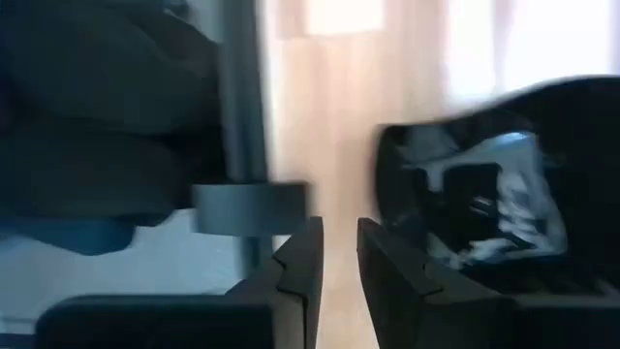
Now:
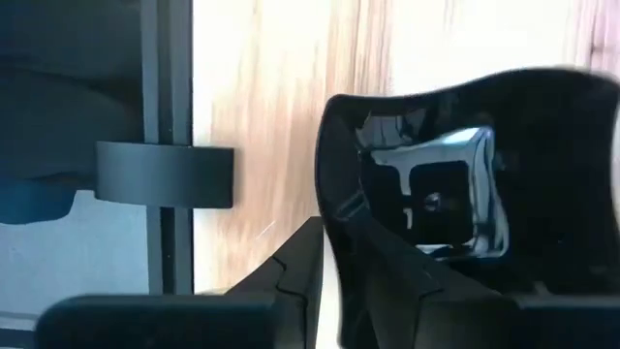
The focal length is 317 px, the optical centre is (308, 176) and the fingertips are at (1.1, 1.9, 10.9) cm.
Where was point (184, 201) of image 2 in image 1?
[266, 229]
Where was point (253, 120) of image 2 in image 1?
[319, 155]
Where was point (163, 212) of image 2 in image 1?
[248, 240]
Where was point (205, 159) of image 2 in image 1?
[282, 193]
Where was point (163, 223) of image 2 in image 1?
[249, 248]
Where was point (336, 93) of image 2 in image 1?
[388, 122]
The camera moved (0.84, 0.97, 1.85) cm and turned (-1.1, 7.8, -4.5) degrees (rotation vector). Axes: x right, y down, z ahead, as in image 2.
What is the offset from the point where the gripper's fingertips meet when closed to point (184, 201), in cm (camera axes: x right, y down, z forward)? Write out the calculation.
Same point in image 1: (266, 229)
Lens distortion: small
Without the rotation = (266, 229) rotated by (1.1, -7.8, 4.5) degrees = (217, 219)
Shift in x = 217 - 184 = 33 px
Pixels from centre = 217 - 308 = -91 px
Depth = (focal length * move right - pixels from centre * move ahead) / shift = (317 * 0.84 - (-91) * 1.85) / 33 = (266.28 - (-168.35)) / 33 = 434.63 / 33 = 13.2 cm
Right of the camera = (x - centre x) * depth / focal length = (184 - 308) * 13.2 / 317 = -5.2 cm
Down from the camera = (y - centre y) * depth / focal length = (201 - 176) * 13.2 / 317 = 1.0 cm
Offset = (right, down, depth) - fingertips = (-5.2, 1.0, 13.2) - (1.1, 1.9, 10.9) = (-6.3, -0.9, 2.3) cm
Is that point where the fingertips would close? no
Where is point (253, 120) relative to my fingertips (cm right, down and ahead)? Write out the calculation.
Same point in image 1: (319, 155)
Lens distortion: small
Without the rotation = (319, 155) rotated by (1.1, -7.8, 4.5) degrees = (278, 148)
Shift in y = 148 - 120 = 28 px
Pixels from centre = 148 - 176 = -28 px
Depth = (focal length * move down - pixels from centre * move ahead) / shift = (317 * 0.97 - (-28) * 1.85) / 28 = (307.49 - (-51.8)) / 28 = 359.29 / 28 = 12.8 cm
Right of the camera = (x - centre x) * depth / focal length = (253 - 308) * 12.8 / 317 = -2.2 cm
Down from the camera = (y - centre y) * depth / focal length = (120 - 176) * 12.8 / 317 = -2.3 cm
Offset = (right, down, depth) - fingertips = (-2.2, -2.3, 12.8) - (1.1, 1.9, 10.9) = (-3.3, -4.2, 1.9) cm
Is that point where the fingertips would close? no
